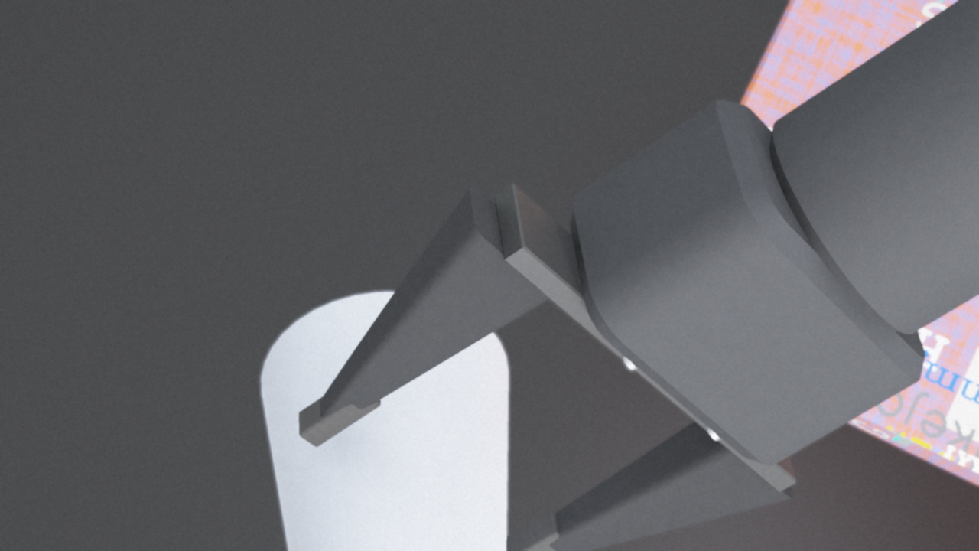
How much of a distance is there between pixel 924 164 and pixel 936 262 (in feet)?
0.07

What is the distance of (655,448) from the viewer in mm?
486

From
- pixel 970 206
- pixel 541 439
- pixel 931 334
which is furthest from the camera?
pixel 541 439

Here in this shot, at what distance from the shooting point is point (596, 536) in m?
0.49

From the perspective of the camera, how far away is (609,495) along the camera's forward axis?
0.49 metres

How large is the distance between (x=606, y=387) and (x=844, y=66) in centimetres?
93.6

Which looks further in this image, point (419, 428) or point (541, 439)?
point (541, 439)

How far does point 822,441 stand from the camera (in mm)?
1721

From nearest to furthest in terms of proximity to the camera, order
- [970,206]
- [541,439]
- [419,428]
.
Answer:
[970,206] → [419,428] → [541,439]

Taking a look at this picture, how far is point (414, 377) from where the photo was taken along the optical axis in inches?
17.48

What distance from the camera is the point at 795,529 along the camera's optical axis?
1.71 metres

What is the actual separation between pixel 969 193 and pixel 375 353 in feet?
0.46

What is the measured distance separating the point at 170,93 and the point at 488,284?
55.88 inches

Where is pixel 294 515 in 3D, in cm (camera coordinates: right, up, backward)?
(-4.9, -6.0, -46.7)

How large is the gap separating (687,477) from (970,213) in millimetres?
115

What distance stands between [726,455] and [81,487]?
1336 millimetres

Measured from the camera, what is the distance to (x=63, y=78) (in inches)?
70.94

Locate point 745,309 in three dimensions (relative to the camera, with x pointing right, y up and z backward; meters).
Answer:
(0.056, -0.007, -0.412)

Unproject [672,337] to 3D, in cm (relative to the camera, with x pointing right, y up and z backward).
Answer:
(4.1, -1.4, -41.6)

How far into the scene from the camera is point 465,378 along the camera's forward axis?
0.48m

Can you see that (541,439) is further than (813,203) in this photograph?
Yes

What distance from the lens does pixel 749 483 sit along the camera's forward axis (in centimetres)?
47.8
